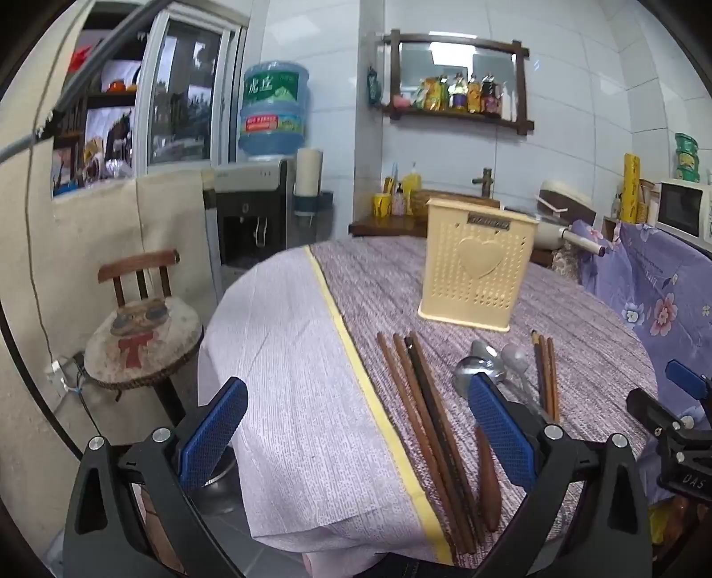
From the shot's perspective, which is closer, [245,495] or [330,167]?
[245,495]

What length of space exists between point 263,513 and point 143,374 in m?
0.407

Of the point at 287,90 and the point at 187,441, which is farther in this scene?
the point at 287,90

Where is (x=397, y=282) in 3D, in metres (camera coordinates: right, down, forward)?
(0.070, -0.027, 0.471)

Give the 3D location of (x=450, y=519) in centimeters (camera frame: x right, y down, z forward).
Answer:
(5.8, 13.8, 12.2)

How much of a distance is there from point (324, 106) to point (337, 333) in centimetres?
100.9

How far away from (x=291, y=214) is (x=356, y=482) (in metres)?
0.892

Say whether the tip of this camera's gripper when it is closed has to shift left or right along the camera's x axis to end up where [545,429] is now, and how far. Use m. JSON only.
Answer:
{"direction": "right", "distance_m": 0.058}

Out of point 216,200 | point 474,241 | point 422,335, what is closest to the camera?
point 474,241

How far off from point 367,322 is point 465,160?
120.2 centimetres

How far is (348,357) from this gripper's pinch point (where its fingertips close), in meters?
0.151

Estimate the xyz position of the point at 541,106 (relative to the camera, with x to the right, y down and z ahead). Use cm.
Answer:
(94.0, -98.1, 88.0)

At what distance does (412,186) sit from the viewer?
1231 mm

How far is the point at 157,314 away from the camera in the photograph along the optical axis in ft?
1.739

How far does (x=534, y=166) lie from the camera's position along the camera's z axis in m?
1.040

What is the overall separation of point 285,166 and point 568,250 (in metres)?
1.046

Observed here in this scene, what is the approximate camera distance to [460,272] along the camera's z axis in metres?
0.321

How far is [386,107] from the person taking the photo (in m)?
1.123

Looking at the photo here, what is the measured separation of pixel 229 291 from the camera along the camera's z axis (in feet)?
1.369

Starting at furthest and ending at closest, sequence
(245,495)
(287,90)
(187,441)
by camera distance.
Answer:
(287,90)
(245,495)
(187,441)

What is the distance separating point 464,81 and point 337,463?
1.492 metres

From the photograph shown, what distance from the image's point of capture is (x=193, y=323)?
1.719ft

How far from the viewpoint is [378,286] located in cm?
45.4

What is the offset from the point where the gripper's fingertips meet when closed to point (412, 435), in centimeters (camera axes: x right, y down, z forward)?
(4.3, 7.1, 5.9)

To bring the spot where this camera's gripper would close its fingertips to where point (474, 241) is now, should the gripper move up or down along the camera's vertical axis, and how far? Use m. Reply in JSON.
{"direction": "up", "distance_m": 0.103}

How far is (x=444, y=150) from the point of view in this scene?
3.846 feet

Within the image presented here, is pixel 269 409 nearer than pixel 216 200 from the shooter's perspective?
Yes
